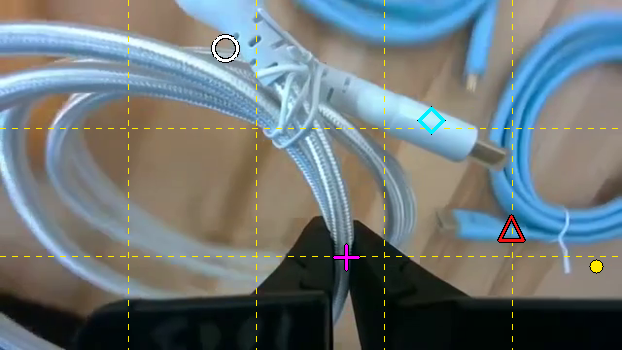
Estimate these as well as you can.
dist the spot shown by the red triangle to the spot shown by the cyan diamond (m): 0.154
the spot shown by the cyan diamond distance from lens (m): 0.084
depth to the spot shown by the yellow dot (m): 0.227
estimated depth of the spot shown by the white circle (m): 0.174
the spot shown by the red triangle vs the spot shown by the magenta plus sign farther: spot shown by the red triangle
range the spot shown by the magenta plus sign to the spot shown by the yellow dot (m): 0.243
